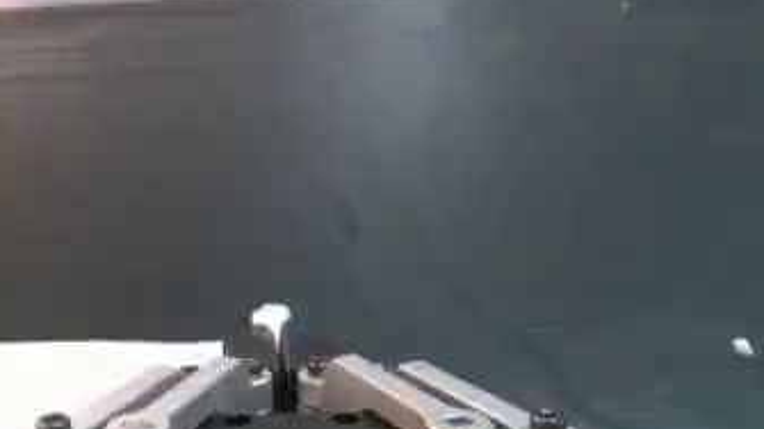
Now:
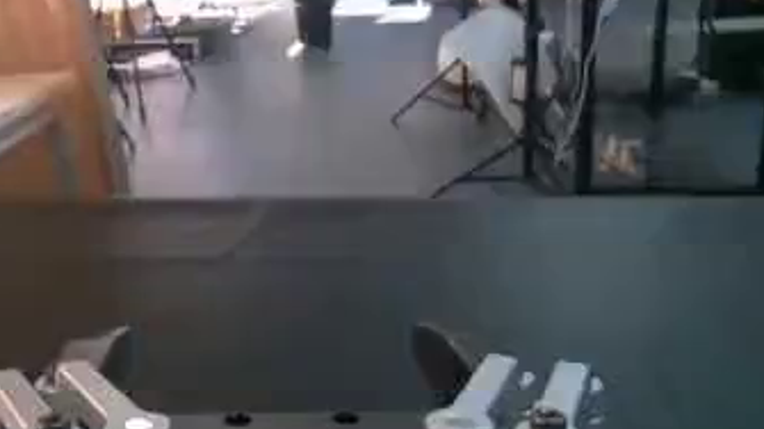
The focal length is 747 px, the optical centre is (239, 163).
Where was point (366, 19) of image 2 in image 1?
out of view
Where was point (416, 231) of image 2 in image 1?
[151, 33]
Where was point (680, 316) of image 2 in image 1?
[437, 111]
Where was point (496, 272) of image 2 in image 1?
[235, 75]
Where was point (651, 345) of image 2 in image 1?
[400, 148]
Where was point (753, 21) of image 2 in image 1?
out of view
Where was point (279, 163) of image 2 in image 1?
out of view
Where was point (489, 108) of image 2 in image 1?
out of view
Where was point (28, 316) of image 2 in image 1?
out of view
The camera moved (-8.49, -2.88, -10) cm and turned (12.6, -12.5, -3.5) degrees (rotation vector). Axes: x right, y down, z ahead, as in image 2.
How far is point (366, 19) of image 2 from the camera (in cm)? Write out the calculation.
Match in image 1: out of view, so can't triangulate
Estimated depth ≈ 623.8 cm
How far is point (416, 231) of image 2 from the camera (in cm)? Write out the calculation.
Match in image 1: (151, 33)
Lens distortion: small
Without the rotation = (151, 33) rotated by (-12.6, 12.5, 3.5) degrees = (318, 199)
Disparity in x = 318 - 416 = -98 px
Pixels from centre = 318 - 239 = 79 px
Depth = (focal length · move right - pixels from centre · move ahead) / disparity = (747 · (-8.49) - 79 · (-10)) / (-98) = (-6342.03 - (-790)) / (-98) = -5552.03 / (-98) = 56.7 cm
